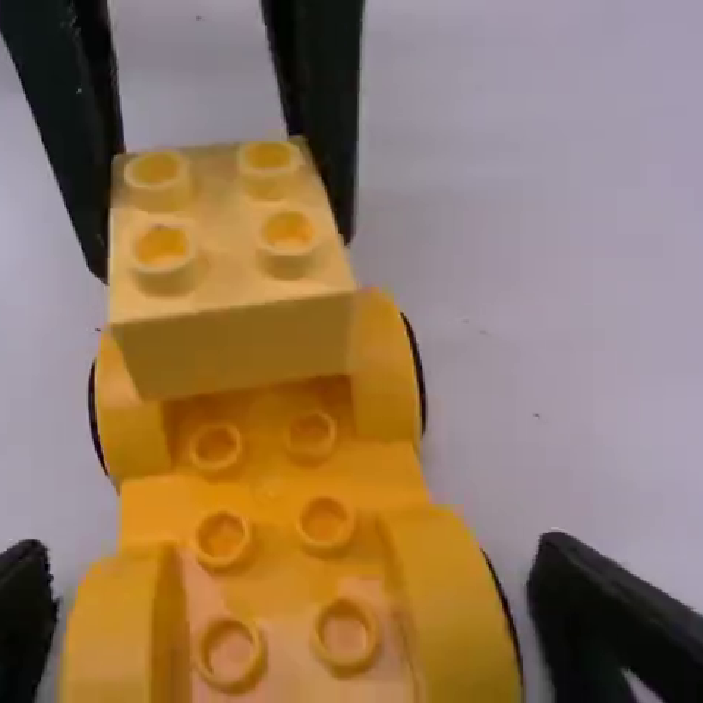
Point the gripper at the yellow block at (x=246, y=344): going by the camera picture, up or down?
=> up
